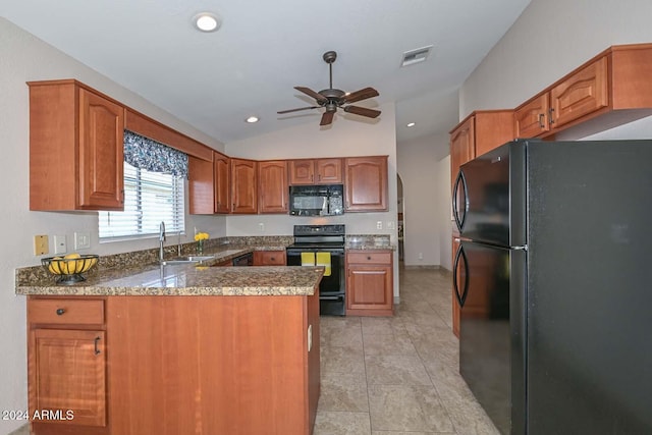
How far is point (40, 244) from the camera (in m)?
1.839
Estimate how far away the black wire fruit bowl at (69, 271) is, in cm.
178.5
